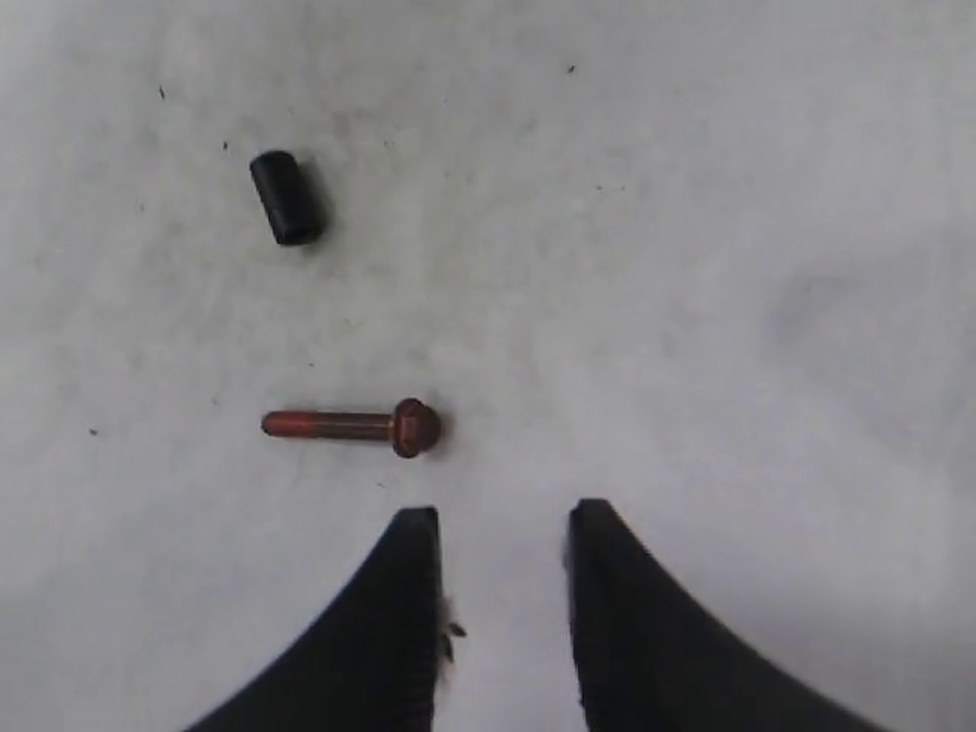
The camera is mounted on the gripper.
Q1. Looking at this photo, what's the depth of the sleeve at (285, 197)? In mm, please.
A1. ~266mm.

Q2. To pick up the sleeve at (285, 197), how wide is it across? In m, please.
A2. ~0.020m.

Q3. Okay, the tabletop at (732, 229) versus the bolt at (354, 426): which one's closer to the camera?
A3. The tabletop.

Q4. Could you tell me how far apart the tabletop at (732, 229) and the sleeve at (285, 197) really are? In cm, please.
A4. ~15.2cm.

